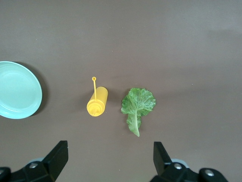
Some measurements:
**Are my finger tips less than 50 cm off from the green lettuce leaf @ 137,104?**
yes

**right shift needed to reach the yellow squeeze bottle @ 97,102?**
no

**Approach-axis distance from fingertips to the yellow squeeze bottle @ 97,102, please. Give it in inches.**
8.3 in

